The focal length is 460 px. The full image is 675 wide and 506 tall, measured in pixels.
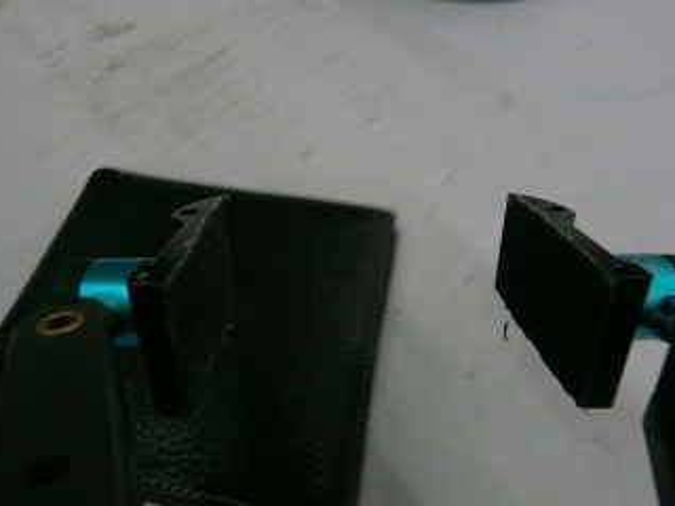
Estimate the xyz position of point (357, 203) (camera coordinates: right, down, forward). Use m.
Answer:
(0.007, -0.018, 0.170)

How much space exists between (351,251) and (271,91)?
9.1 centimetres

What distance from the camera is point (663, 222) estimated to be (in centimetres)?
16.2

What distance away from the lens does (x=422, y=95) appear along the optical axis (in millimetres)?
199

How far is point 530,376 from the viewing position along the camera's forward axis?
13.6 cm

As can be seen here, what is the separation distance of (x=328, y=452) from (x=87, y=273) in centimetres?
7.9

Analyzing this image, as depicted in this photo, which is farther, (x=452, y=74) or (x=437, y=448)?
(x=452, y=74)

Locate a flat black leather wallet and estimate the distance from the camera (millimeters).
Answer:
[306,317], 146 millimeters

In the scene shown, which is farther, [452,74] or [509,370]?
[452,74]

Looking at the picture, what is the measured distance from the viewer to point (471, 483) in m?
0.12

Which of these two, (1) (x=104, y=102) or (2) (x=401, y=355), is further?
(1) (x=104, y=102)

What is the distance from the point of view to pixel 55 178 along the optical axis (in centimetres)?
18.0

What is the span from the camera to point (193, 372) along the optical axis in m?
0.08

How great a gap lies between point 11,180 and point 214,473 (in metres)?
0.14

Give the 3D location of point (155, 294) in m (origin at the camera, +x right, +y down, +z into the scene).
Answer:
(-0.029, 0.007, 0.073)

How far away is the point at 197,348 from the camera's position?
84mm

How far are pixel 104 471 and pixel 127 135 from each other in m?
0.17

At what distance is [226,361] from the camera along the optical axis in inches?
5.45
